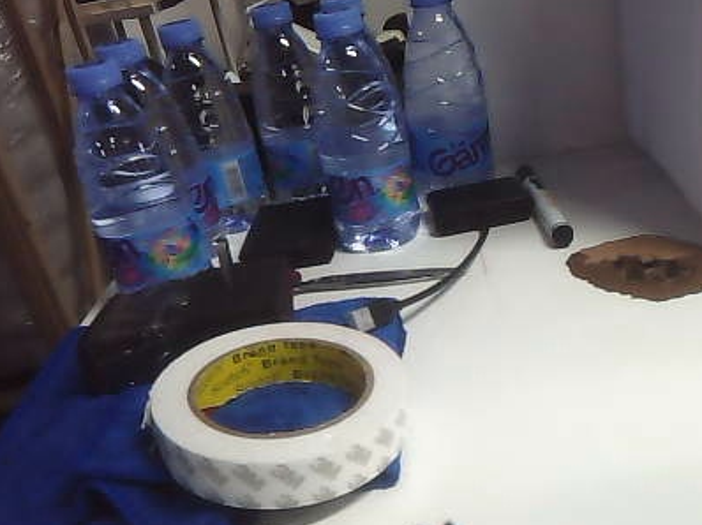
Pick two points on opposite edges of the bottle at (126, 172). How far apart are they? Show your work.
Actual size ~ 5.8 cm
Endpoints: (83, 188), (171, 156)
Size in pixels = sqrt((171 - 83)**2 + (188 - 156)**2) = 94 px
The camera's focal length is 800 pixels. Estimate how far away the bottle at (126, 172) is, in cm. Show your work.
Distance = focal length * actual size / size in pixels = 800 * 5.8 / 94 = 49.4 cm
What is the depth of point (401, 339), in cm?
46.2
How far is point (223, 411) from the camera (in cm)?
37.6
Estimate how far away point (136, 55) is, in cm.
57.1
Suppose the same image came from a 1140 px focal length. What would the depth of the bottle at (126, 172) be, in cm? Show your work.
Distance = focal length * actual size / size in pixels = 1140 * 5.8 / 94 = 70.3 cm
